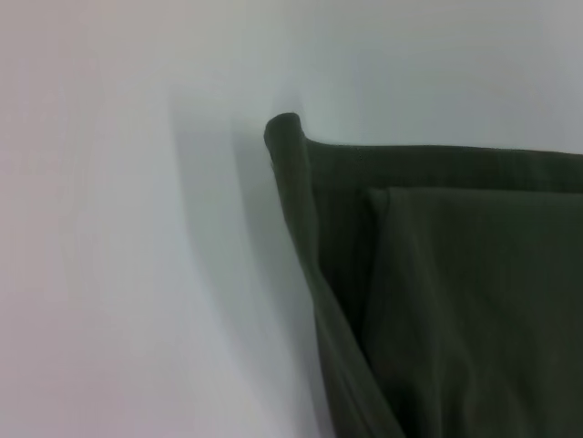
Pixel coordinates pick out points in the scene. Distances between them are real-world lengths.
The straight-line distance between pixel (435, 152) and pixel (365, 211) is 0.047 meters.
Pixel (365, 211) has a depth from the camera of 0.223 meters.
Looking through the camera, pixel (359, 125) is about 0.234 meters away.
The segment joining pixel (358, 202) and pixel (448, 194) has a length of 0.043 meters.
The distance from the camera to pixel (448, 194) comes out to 0.237 meters.
